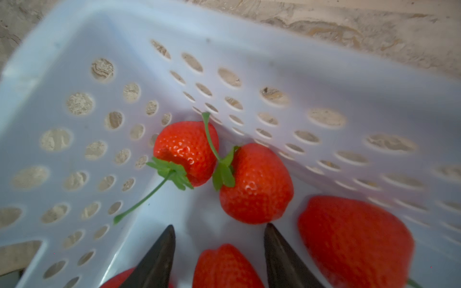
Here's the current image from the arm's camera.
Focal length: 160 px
Sideways distance, fingertips to the dimpled berry near x=224, y=267?
Answer: Approximately 0.1 cm right.
How far laterally do the gripper fingers have to travel to be aligned with the blurred berry near x=354, y=237?
Answer: Roughly 5.3 cm right.
